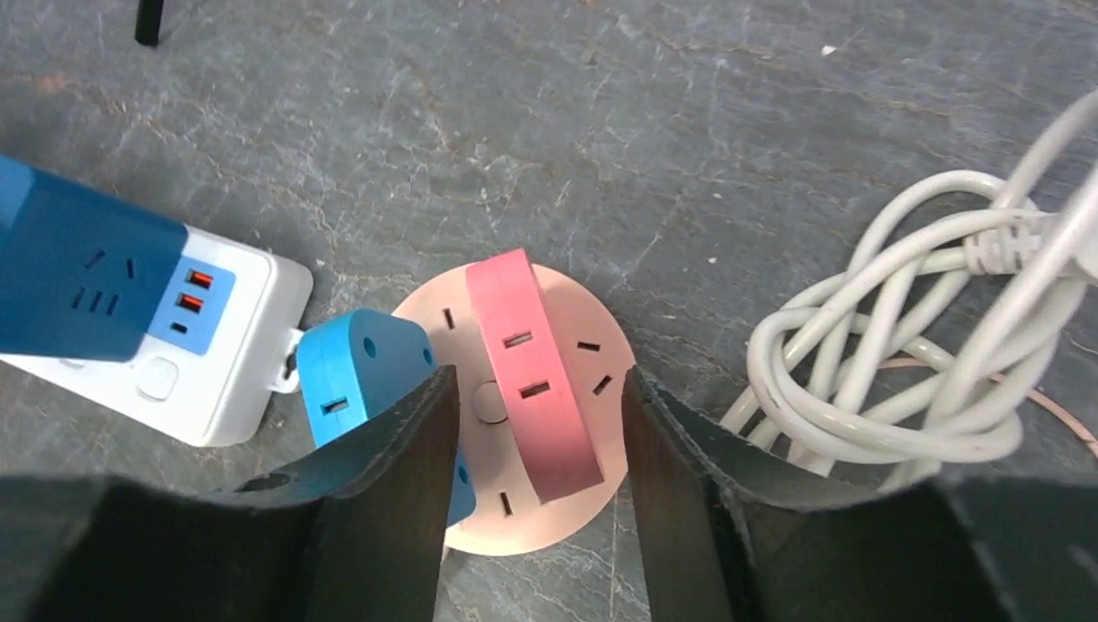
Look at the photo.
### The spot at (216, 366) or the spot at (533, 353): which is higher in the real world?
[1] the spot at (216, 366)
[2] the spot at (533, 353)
[2] the spot at (533, 353)

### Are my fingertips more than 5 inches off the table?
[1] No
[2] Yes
[1] No

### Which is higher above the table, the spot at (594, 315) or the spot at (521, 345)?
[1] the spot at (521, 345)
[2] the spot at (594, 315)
[1] the spot at (521, 345)

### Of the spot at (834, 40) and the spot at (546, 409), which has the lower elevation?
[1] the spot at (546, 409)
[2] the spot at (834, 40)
[2] the spot at (834, 40)

